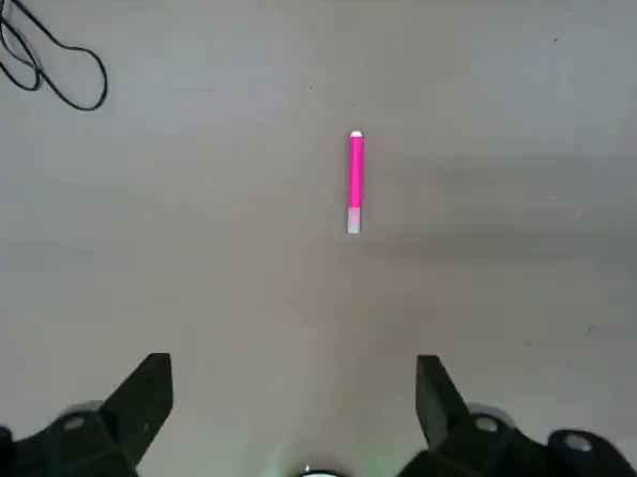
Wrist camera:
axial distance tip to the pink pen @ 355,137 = 0.39 metres
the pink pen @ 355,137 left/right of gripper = Right
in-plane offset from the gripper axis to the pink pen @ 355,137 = Right 0.05 metres, up 0.12 metres
